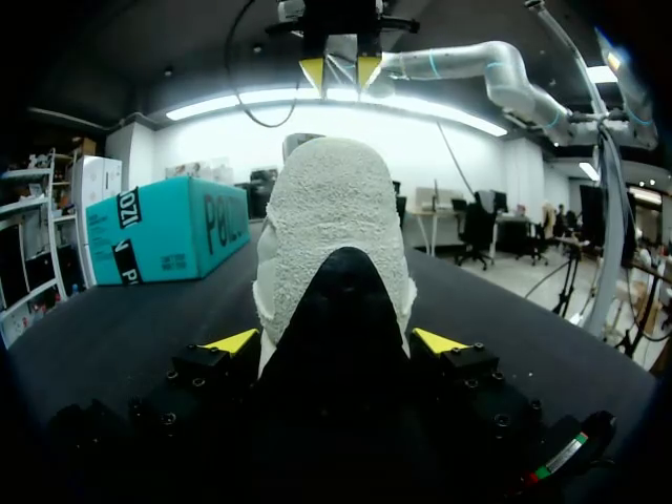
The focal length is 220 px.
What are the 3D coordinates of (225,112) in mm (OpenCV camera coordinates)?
(-1728, -2248, 2583)

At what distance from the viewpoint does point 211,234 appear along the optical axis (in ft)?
1.125

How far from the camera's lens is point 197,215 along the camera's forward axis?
288 millimetres

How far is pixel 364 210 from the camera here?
106 mm

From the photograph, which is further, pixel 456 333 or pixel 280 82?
pixel 280 82

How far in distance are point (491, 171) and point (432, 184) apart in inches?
64.41

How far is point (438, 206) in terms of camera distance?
10.427ft

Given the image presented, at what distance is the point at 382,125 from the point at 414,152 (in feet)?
2.223

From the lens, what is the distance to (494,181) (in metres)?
3.493

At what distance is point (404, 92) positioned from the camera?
2.440 meters

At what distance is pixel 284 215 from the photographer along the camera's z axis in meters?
0.105

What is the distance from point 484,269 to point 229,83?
4.414m

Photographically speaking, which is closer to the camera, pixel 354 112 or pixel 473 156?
pixel 354 112

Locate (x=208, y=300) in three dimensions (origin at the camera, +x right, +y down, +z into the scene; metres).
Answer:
(-0.145, 0.049, 0.218)

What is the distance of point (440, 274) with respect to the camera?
28.4 cm

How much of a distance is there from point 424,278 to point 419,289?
4.1cm

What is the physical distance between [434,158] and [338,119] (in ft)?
5.615

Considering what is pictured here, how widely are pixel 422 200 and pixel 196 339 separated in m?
3.660

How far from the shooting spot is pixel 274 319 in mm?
98

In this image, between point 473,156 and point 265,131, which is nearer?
point 265,131

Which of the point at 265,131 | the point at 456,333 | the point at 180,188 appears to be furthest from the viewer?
the point at 265,131

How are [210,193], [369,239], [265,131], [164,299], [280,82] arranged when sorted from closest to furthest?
[369,239]
[164,299]
[210,193]
[280,82]
[265,131]

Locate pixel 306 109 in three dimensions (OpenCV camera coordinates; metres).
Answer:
(-0.460, -2.229, 2.787)
